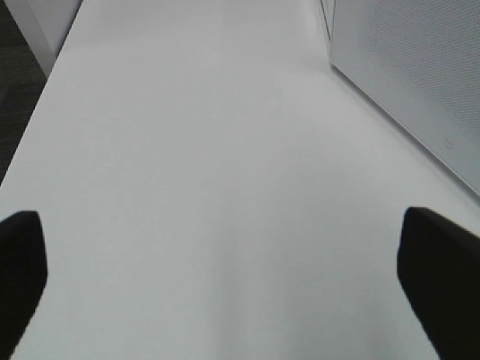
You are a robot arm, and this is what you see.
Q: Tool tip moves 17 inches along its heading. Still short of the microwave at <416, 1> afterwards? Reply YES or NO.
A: NO
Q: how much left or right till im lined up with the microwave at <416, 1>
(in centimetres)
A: Right 16.1 centimetres
